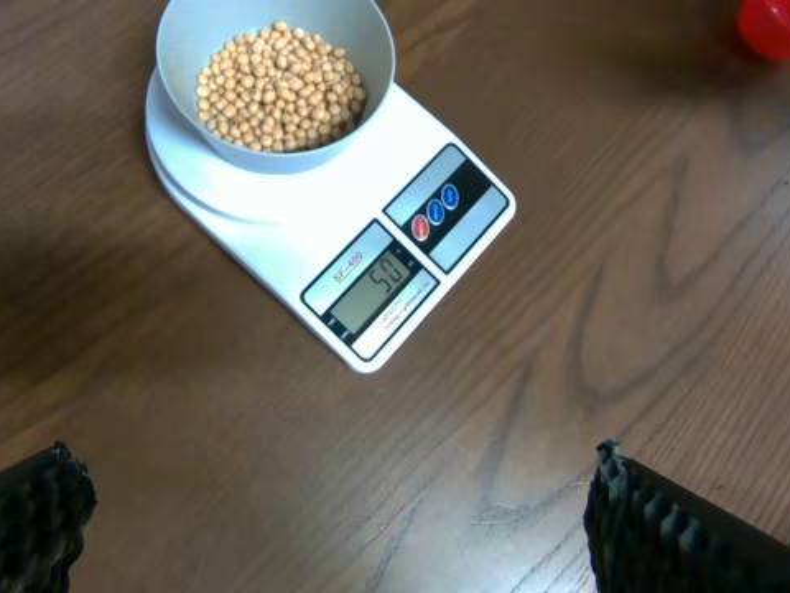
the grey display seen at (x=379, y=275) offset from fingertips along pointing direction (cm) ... 21.9
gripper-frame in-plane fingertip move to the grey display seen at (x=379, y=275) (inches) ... right by 0.9; down by 2.2
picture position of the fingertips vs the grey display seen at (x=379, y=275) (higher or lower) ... lower
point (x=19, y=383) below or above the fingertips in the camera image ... above
